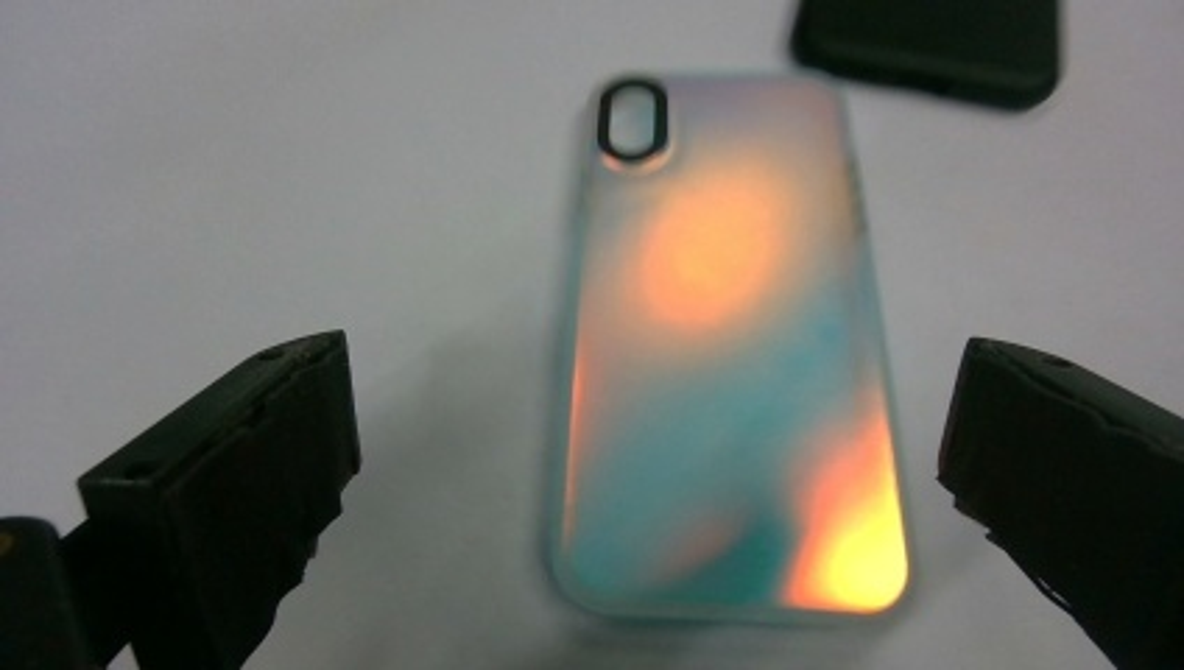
Q: For a 14 cm opening, is the case at pixel x=727, y=347 narrow enough? Write 1 for yes and 0 for no.
A: 1
Q: distance from camera to the case at pixel x=727, y=347 (centimeters)?
A: 15.3
